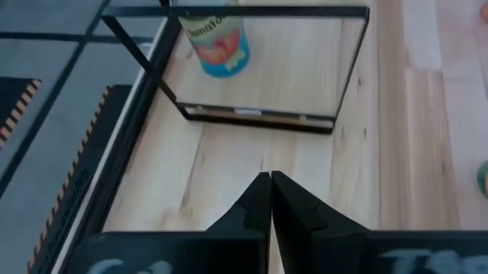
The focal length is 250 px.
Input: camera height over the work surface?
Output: 30.1 cm
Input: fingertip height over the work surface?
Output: 19.3 cm
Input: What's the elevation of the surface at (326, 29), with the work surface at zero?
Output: 4.6 cm
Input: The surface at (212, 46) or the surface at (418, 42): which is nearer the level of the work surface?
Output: the surface at (418, 42)
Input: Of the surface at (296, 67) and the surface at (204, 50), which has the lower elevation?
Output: the surface at (296, 67)
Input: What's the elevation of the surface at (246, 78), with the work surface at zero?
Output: 4.6 cm
